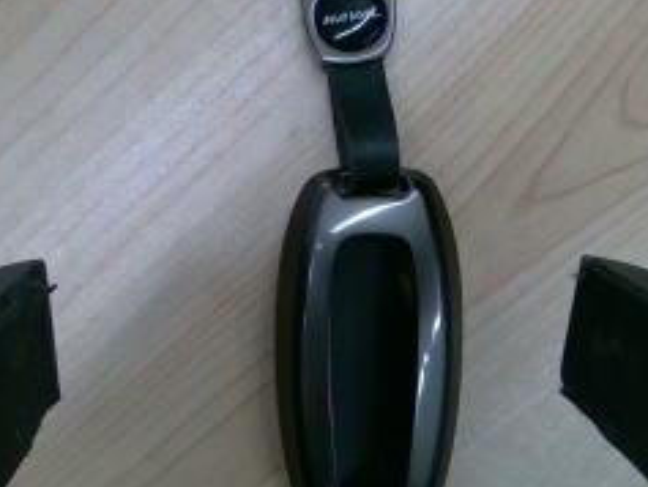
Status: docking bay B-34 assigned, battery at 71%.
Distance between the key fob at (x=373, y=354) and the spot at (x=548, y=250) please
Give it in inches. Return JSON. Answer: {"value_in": 2.0}
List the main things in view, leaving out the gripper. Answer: key fob, strap, round badge, wood-grain surface
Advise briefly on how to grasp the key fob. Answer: Grip its long sides gently.
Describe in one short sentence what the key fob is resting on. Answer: The key fob is lying on a light wood-grain surface.
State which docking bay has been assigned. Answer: The assigned docking bay is B-34.
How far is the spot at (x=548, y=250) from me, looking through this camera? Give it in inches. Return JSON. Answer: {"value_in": 5.9}
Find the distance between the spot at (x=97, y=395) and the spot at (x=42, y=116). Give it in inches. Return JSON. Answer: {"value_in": 2.8}
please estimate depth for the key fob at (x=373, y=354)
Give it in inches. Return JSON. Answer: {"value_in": 5.1}
